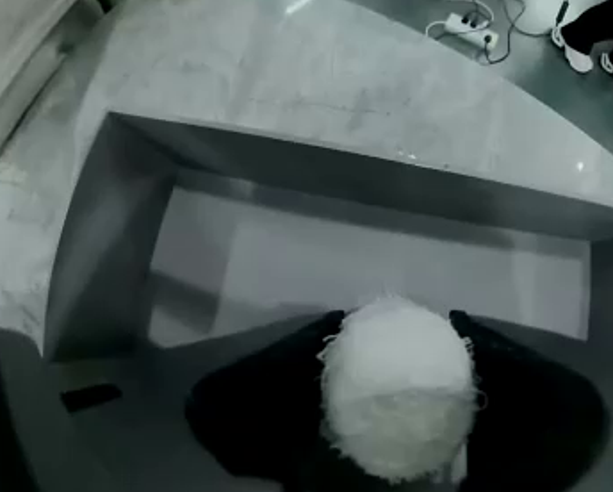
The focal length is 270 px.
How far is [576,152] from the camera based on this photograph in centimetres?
9.9

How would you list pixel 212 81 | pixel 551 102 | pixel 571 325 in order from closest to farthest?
pixel 571 325 < pixel 212 81 < pixel 551 102

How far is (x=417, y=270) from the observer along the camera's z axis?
11.7cm

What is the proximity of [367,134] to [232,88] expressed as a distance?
0.084m

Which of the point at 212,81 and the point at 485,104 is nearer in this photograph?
the point at 485,104

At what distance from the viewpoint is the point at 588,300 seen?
0.312 ft

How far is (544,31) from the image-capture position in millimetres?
685

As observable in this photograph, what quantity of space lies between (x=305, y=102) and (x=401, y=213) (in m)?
0.078

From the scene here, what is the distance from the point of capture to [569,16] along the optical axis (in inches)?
25.10

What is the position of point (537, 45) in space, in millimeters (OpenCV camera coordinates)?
(1008, -904, 699)

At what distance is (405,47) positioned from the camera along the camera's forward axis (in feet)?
0.407

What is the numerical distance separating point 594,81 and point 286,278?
160.5cm

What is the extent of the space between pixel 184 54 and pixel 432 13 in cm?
124.4

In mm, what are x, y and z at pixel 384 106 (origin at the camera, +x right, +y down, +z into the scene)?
(38, -73, 125)

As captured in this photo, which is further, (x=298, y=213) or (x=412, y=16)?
(x=412, y=16)

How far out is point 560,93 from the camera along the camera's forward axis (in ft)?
2.230

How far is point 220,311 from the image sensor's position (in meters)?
0.133

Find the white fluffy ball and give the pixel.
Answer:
(398,384)
